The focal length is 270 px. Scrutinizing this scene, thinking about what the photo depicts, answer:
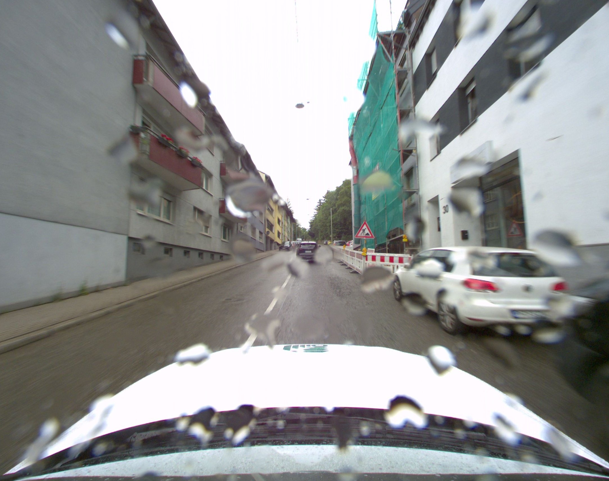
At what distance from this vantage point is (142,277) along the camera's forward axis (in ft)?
34.8

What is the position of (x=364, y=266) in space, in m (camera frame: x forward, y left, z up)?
(16.70, -3.65, -1.57)

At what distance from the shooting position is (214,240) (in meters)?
18.5

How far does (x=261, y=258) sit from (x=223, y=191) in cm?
767

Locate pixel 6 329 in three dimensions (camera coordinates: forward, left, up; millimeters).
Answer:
(4856, 5419, -1587)

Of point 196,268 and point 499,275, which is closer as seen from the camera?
point 499,275

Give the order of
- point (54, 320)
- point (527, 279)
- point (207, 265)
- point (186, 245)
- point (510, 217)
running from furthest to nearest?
point (207, 265), point (186, 245), point (510, 217), point (54, 320), point (527, 279)

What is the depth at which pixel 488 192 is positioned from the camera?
9.06m

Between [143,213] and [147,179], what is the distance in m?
1.38

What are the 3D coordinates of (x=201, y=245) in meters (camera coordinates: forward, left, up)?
(16.28, 6.27, -0.32)

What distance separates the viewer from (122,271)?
931 cm

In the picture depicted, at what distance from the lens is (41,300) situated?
21.2 feet

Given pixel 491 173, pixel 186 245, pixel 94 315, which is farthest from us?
pixel 186 245

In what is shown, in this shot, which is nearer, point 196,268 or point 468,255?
point 468,255

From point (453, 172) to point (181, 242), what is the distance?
40.8ft

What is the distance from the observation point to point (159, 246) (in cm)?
1191

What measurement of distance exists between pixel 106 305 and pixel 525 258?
8864 millimetres

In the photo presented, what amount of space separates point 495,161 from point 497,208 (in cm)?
142

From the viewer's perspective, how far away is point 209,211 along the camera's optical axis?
17.7 metres

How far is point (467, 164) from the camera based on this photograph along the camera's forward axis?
337 inches

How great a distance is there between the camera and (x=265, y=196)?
1585 inches

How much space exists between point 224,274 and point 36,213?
26.9 ft
